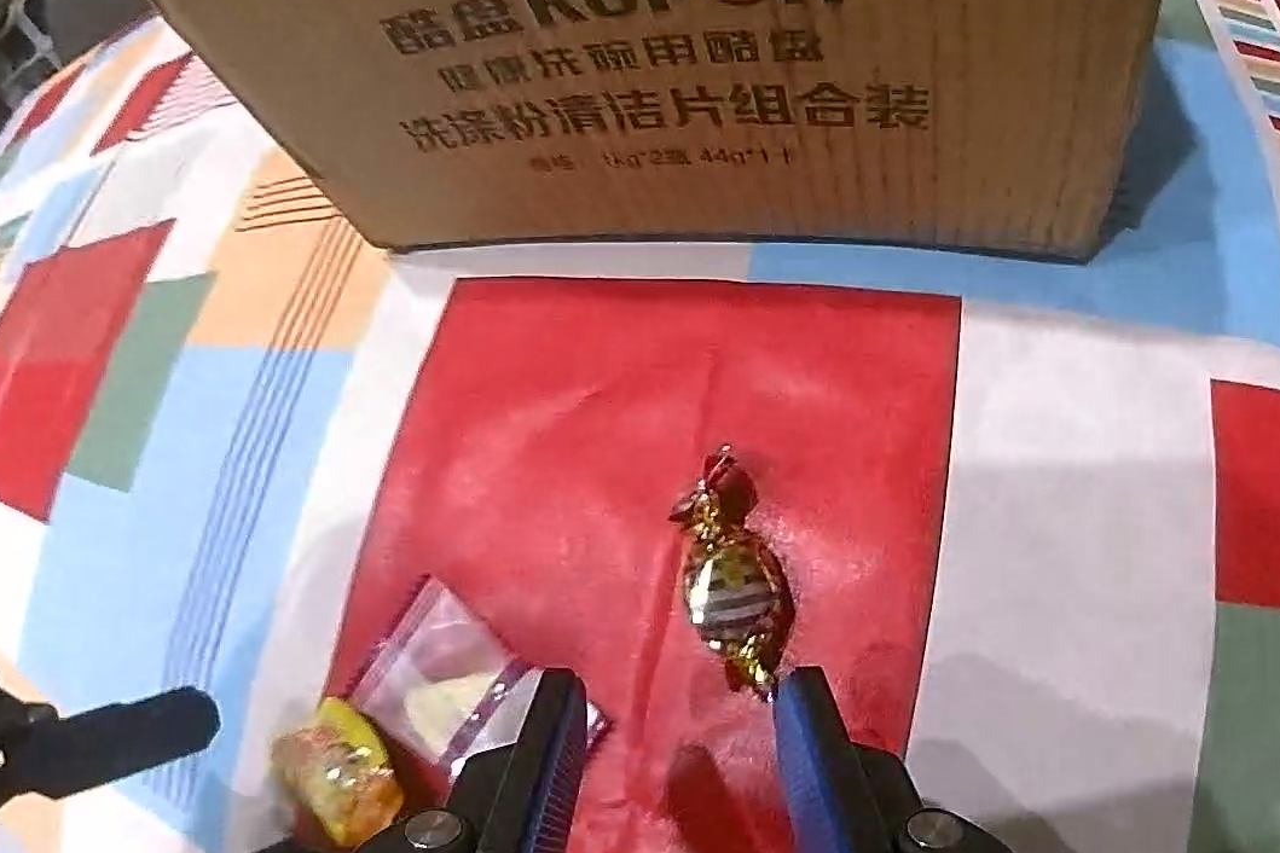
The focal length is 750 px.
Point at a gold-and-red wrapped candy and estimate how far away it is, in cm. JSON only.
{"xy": [731, 585], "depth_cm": 15.9}
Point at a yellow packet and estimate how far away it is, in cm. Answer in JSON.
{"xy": [337, 770], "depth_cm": 16.7}
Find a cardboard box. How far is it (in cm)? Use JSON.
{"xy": [672, 18], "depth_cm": 13.1}
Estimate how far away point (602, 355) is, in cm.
20.9
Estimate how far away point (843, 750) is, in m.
0.10
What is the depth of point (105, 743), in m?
0.13
